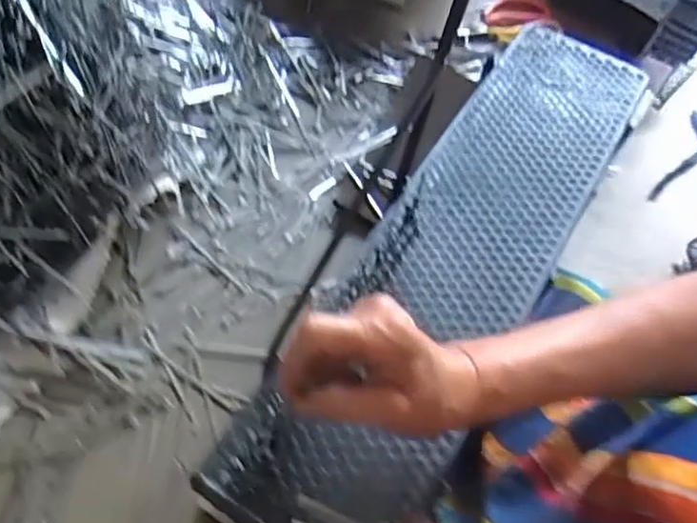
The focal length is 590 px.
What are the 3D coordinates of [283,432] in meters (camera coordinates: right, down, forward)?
(-0.049, 0.125, 0.427)

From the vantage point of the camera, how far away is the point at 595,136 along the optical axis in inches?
24.80

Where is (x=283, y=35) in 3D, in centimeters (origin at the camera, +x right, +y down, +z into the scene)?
(-8.5, -28.5, 74.6)

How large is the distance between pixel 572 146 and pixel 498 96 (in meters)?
0.090

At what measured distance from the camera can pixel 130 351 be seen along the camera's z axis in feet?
1.713

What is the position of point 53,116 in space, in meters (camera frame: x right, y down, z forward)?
(-0.258, -0.127, 0.490)

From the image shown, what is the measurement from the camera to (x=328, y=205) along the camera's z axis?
2.102 ft

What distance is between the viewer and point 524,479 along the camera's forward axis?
0.519m

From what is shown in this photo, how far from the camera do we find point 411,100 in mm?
742

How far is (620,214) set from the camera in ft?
4.809

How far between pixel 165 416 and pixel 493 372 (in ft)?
0.934

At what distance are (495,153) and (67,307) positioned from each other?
43.0 cm

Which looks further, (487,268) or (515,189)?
(515,189)

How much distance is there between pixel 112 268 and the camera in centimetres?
56.1

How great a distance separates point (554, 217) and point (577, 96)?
0.164 meters

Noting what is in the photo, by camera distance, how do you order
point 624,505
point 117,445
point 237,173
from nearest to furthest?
point 624,505 < point 117,445 < point 237,173

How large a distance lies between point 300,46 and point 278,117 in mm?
111

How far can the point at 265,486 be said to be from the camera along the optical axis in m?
0.411

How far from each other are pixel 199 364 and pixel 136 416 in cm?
7.2

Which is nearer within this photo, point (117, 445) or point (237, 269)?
point (117, 445)

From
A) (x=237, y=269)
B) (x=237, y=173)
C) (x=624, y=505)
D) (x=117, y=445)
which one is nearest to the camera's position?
(x=624, y=505)

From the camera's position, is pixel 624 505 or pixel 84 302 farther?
pixel 84 302

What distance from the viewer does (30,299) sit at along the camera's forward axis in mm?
520
